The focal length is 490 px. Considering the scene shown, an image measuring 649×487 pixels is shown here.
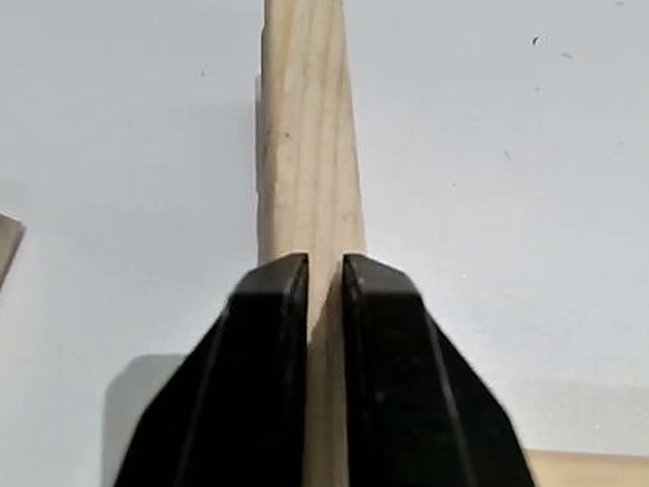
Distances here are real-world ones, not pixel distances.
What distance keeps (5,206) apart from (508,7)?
0.164 meters

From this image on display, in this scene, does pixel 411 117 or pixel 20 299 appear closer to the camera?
pixel 20 299

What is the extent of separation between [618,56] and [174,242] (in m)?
0.152

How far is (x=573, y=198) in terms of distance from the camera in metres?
0.142

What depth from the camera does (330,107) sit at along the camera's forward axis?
0.375ft

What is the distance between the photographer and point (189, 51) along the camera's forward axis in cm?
14.8

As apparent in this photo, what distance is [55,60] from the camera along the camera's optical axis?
0.144 m

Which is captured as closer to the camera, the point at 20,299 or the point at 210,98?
the point at 20,299

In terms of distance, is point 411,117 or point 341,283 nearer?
point 341,283

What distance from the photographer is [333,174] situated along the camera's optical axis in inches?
4.28

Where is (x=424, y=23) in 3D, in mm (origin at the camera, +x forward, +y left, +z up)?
(159, -32, 72)

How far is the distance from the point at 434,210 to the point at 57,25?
12.5 centimetres

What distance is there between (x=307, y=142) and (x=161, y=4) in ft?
0.269

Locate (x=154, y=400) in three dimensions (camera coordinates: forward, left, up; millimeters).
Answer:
(66, 23, -21)

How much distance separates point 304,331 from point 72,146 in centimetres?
9.2

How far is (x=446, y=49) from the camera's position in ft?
0.512

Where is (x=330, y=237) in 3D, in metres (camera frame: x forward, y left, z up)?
(0.103, -0.001, 0.001)

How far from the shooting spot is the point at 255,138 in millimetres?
141

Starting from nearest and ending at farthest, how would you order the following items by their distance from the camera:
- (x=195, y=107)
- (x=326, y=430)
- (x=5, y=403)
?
1. (x=326, y=430)
2. (x=5, y=403)
3. (x=195, y=107)

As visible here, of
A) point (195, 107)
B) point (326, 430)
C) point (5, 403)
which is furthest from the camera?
point (195, 107)

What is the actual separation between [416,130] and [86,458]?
0.119 m

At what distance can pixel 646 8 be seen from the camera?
16.8cm

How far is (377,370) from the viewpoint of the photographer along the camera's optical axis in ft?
0.219
